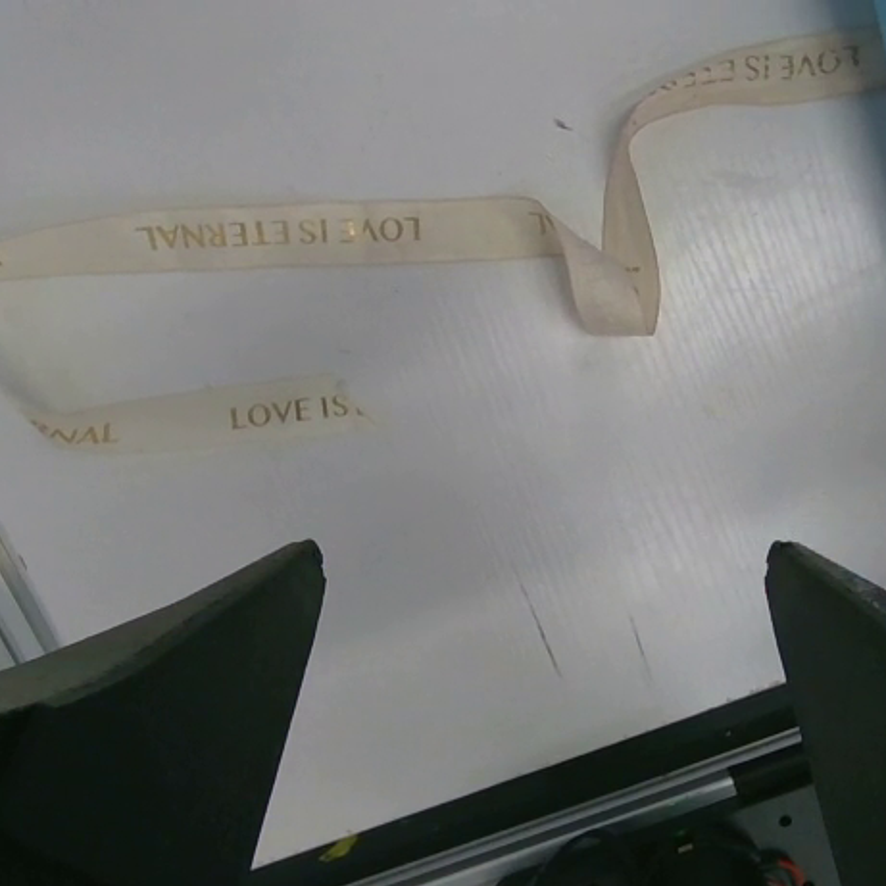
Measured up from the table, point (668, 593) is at 0in.
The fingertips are 8in off the table.
